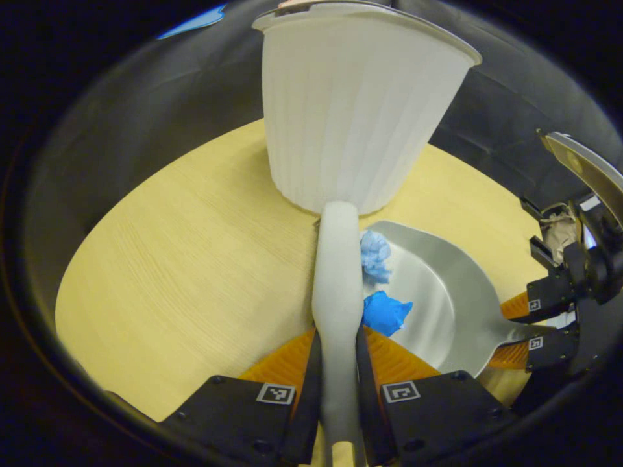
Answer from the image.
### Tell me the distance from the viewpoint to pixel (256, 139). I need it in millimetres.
Looks like 409 mm.

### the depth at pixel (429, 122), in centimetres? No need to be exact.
About 14 cm from the camera.

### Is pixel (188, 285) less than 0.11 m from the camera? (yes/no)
no

